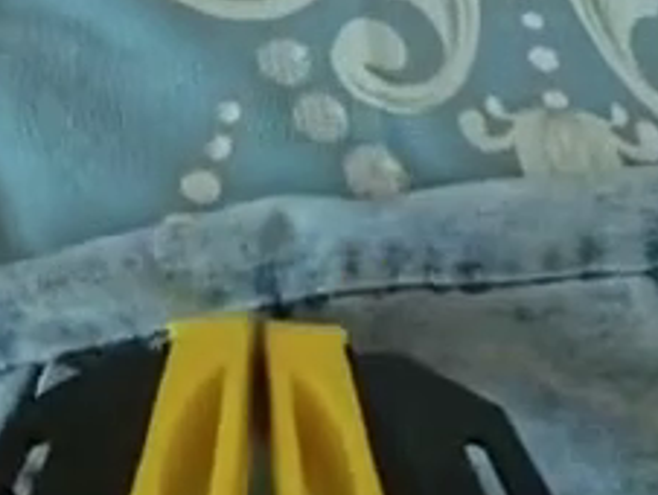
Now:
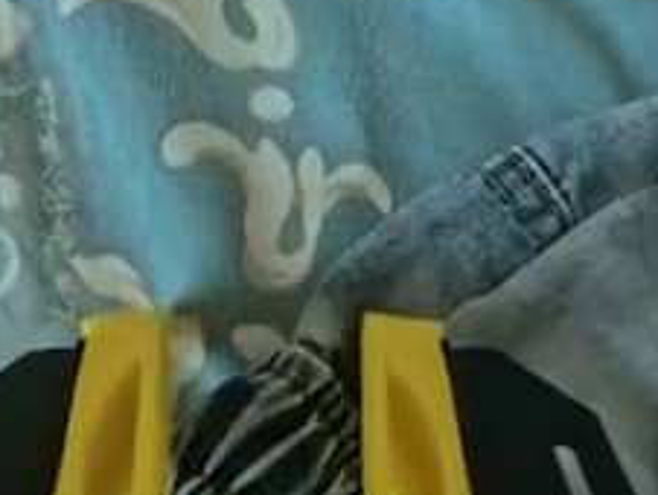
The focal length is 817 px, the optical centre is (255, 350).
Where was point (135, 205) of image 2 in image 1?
out of view
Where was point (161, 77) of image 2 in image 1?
out of view
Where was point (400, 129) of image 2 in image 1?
out of view
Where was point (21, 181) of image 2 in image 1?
out of view
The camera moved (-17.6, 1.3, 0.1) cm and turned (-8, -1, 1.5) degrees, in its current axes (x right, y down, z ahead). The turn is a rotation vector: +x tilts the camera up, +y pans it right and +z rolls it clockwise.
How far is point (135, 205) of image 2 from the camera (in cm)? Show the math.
Match in image 1: out of view, so can't triangulate
Estimated depth ≈ 20.7 cm
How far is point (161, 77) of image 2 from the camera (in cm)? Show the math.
Match in image 1: out of view, so can't triangulate
Estimated depth ≈ 21.1 cm
